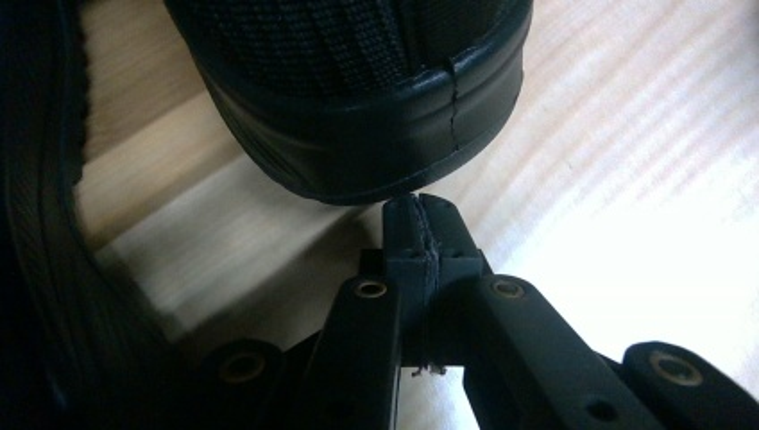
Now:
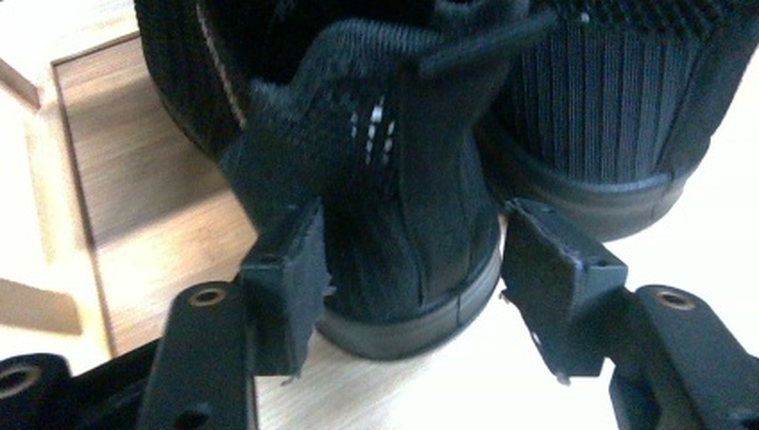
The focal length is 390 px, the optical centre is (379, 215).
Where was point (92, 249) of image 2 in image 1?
out of view
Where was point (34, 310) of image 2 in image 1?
out of view
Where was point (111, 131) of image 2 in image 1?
out of view
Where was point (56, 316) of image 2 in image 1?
out of view
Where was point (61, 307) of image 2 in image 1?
out of view
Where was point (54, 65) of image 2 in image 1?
out of view
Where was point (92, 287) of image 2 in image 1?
out of view
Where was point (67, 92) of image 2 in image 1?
out of view
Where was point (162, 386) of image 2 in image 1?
on the gripper
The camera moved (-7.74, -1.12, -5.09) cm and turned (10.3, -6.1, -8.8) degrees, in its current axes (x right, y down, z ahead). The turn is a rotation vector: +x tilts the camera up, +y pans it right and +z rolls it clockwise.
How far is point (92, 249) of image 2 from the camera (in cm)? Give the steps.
In image 1: out of view, so can't triangulate
Depth by eye ≈ 18.0 cm
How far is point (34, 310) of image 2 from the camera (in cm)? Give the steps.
In image 1: out of view, so can't triangulate
Depth by eye ≈ 14.3 cm
